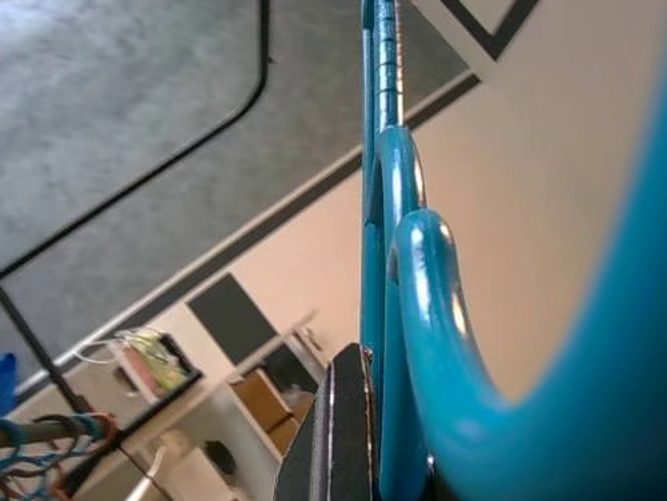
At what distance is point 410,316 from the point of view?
68 mm

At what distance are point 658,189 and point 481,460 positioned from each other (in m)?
0.037

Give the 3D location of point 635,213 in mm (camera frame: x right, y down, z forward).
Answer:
(35, -4, 61)

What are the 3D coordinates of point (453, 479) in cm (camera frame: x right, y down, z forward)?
(1.5, 2.9, 6.7)

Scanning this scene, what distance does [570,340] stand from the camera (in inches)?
2.48

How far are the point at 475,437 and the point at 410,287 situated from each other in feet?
0.066

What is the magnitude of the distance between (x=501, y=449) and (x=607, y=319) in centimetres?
1.9

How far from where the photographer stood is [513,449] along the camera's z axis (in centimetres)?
6.0

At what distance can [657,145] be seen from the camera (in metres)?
0.062

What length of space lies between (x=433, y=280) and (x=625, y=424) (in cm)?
2.7

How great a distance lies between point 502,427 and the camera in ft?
0.203

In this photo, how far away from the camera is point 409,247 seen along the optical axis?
7.2 cm

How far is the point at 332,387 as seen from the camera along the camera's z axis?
0.085m

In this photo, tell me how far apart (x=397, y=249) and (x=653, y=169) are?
0.106ft

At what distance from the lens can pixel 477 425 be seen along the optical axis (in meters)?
0.064

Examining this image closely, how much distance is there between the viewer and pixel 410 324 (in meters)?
0.068

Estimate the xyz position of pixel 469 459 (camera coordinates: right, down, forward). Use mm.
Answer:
(17, 26, 64)
